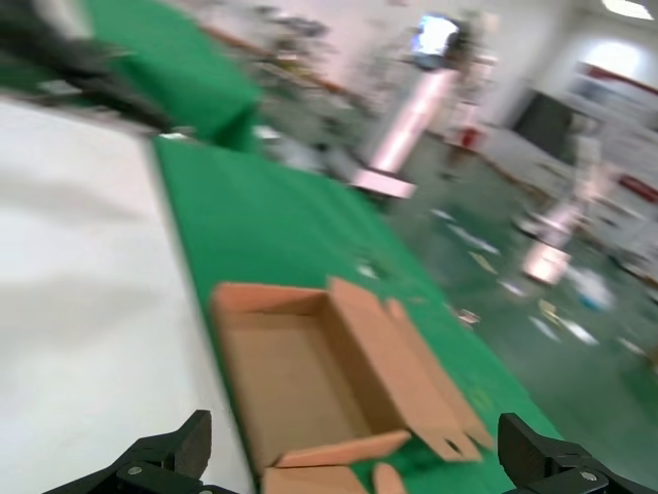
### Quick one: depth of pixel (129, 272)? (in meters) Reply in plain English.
Approximately 0.53 m.

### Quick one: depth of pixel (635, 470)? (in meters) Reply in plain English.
Approximately 2.18 m.

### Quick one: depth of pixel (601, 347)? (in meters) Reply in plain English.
Approximately 3.41 m.

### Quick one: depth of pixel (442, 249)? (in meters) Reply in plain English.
Approximately 3.52 m.

